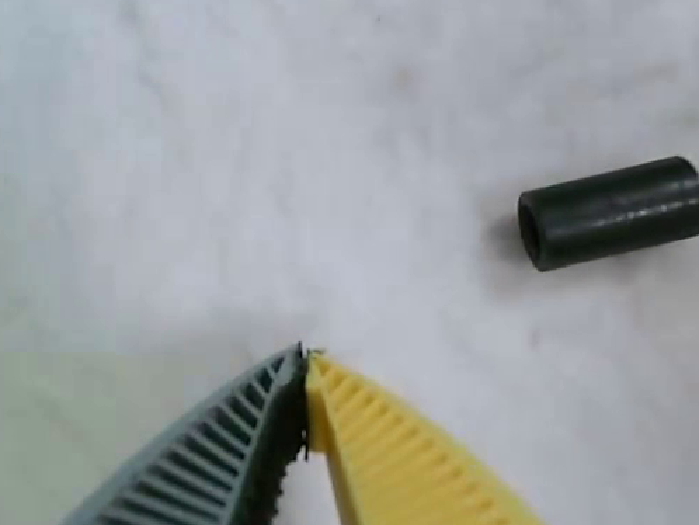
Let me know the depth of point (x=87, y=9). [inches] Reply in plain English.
6.4 inches, roughly.
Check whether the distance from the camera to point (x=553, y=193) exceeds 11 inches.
no
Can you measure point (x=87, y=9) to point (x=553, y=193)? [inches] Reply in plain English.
Close to 5.0 inches.
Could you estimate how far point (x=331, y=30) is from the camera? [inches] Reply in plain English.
I'd say 6.2 inches.
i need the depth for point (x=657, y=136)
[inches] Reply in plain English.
5.8 inches or so.
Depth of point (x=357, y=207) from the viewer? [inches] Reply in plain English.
It's 5.9 inches away.
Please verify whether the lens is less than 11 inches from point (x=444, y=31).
yes
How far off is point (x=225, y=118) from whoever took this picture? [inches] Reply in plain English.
Roughly 6.1 inches.
